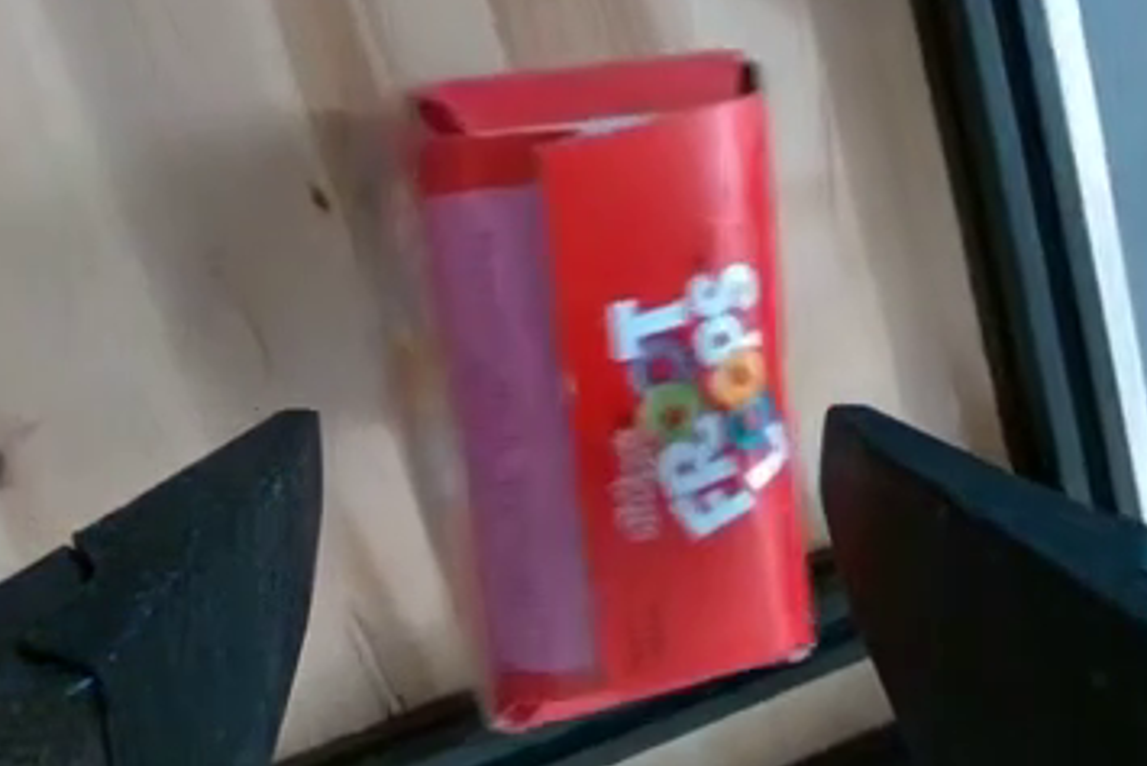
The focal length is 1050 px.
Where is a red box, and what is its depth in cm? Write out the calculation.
Location: (589, 169)
Edges: (580, 69), (654, 692)
Size in the image = sqrt((654 - 580)^2 + (692 - 69)^2) = 627 px
Real size: about 7.2 cm
Distance from the camera = focal length * real size / size in the image = 1050 * 7.2 / 627 = 12.1 cm
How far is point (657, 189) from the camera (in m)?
0.11
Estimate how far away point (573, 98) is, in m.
0.12
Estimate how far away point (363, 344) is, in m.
0.23
